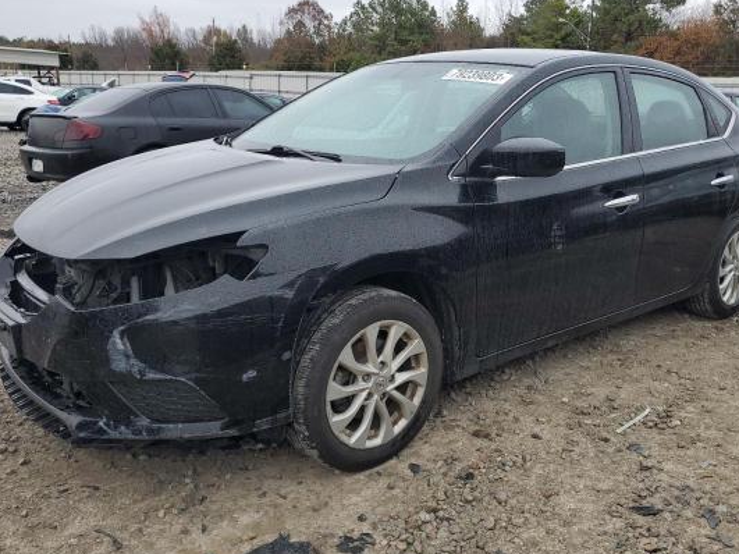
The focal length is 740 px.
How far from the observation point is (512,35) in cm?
4526

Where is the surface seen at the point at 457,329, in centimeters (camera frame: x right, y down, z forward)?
(38, 23, 323)

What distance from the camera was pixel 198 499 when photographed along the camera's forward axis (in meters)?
2.90

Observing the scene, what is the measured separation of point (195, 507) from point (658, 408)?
2.23 metres

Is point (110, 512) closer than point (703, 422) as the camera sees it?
Yes

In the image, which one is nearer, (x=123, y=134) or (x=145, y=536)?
(x=145, y=536)

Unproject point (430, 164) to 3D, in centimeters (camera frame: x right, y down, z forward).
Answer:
(26, -48, 314)

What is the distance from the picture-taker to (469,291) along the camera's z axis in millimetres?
3206

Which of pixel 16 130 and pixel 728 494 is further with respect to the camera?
pixel 16 130

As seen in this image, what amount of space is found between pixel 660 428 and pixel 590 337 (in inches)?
44.4

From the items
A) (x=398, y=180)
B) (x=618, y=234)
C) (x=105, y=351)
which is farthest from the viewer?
(x=618, y=234)

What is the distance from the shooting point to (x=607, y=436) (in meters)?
3.36

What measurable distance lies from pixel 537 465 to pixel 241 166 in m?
1.81

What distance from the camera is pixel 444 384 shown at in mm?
3442

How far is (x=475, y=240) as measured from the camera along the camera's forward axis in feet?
10.5

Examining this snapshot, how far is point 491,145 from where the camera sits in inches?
129

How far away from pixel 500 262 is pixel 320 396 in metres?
1.04

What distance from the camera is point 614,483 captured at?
117 inches

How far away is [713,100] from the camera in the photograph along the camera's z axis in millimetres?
4603

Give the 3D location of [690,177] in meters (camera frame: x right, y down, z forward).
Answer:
(1.85, -0.57, 4.20)

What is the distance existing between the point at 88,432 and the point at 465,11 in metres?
49.1

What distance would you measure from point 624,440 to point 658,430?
0.22 m

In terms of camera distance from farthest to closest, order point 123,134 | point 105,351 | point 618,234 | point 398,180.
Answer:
point 123,134 > point 618,234 > point 398,180 > point 105,351
